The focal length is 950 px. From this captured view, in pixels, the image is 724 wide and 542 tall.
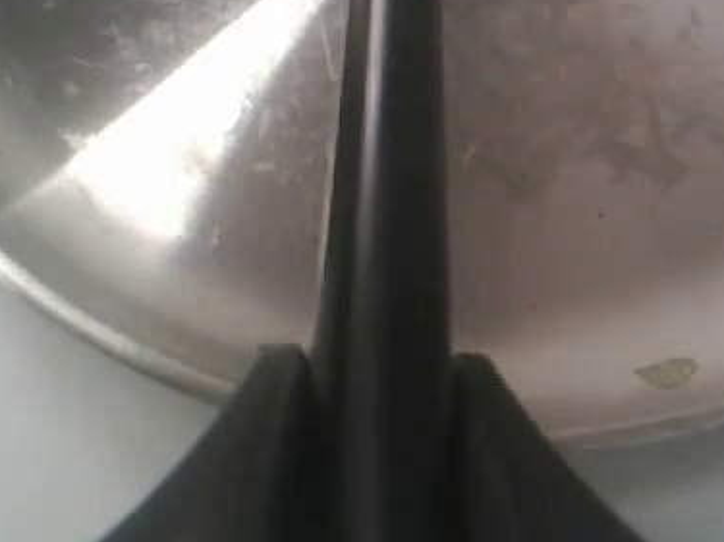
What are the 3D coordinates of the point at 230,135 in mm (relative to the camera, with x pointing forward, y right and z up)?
(185, -26, 26)

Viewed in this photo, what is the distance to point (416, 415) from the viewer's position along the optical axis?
113mm

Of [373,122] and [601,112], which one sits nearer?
[373,122]

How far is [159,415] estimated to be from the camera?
175 mm

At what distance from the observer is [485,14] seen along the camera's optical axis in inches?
7.75

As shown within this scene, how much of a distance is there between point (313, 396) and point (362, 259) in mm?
23

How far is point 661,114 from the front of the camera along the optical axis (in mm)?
189

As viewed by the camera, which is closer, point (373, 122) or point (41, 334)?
point (373, 122)

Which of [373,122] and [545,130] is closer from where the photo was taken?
[373,122]

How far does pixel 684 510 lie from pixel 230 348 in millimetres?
84

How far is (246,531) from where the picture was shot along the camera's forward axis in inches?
3.04

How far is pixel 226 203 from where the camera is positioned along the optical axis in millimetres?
180

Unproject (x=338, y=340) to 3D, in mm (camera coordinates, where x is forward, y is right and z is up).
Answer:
(119, -3, -9)

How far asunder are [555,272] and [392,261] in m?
0.067

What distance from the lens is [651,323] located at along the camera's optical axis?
17.6 centimetres

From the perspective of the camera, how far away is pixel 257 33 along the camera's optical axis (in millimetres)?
192

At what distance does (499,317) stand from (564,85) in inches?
2.02

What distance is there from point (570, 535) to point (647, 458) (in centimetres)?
9.7

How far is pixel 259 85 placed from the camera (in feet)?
0.618

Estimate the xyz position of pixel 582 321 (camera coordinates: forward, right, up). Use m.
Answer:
(0.176, 0.041, -0.009)
